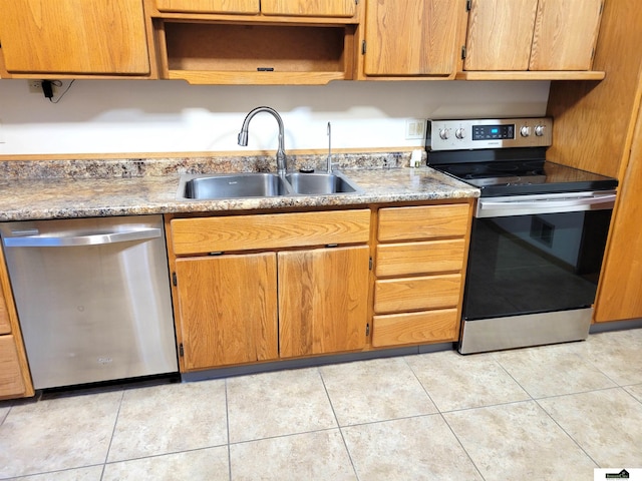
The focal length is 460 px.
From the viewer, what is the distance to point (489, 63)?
210 cm

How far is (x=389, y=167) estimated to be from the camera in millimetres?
2469

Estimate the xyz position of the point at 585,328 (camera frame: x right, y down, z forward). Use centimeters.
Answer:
(138, 46, 240)

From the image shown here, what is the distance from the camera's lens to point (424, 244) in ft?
6.77

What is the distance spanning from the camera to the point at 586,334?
242 centimetres

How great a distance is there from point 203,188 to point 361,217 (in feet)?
2.67

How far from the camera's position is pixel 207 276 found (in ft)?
6.16

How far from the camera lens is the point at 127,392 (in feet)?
6.59

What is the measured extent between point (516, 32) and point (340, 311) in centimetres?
149

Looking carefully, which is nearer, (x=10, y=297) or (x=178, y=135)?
(x=10, y=297)

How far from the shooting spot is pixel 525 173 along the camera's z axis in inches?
91.3

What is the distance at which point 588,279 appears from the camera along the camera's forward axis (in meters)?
2.32

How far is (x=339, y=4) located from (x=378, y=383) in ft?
5.39

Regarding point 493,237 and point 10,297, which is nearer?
point 10,297

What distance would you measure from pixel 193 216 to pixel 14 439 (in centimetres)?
107

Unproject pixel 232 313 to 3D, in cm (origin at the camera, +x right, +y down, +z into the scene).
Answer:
(-38, 31, 196)

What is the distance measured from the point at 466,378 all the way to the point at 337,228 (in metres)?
0.93

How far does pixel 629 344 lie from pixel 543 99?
140 centimetres

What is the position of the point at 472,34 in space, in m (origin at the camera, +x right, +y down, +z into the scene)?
(0.68, -0.92, 2.05)

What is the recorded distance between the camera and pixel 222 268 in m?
1.88

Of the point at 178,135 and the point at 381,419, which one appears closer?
the point at 381,419
